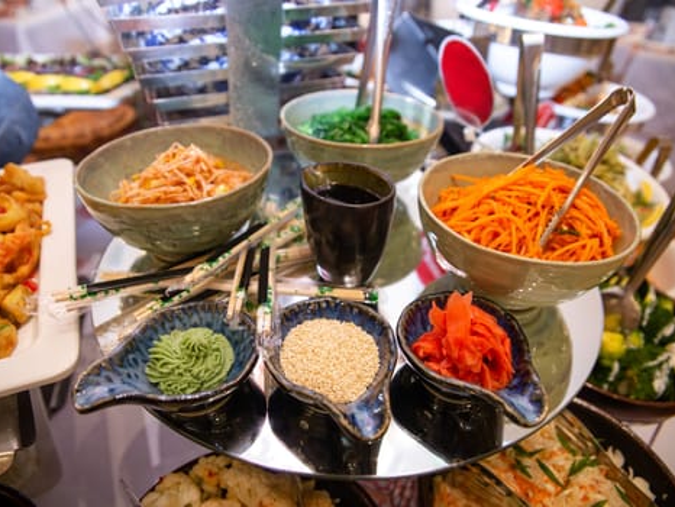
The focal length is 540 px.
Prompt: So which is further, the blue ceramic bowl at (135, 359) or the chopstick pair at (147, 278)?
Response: The chopstick pair is the farther one.

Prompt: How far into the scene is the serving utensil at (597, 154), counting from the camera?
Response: It's roughly 46.2 cm from the lens.

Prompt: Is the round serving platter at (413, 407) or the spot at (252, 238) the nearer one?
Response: The round serving platter at (413, 407), I think.

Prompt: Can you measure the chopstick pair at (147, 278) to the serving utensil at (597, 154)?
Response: The distance is about 42.1 cm.

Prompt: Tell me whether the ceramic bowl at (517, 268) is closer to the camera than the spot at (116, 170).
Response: yes

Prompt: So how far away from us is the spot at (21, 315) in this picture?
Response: About 50.5 cm from the camera.

